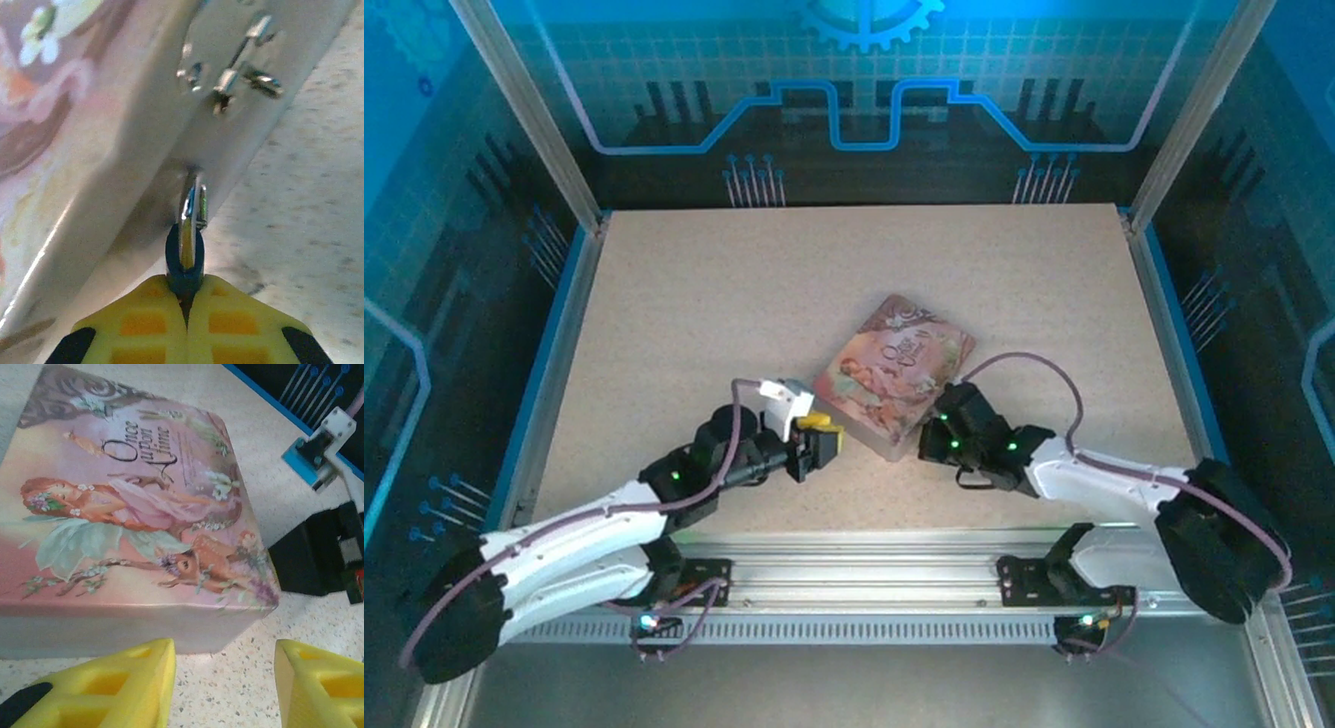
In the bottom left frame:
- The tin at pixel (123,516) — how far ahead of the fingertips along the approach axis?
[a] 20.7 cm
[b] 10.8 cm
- b
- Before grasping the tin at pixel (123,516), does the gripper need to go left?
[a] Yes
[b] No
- a
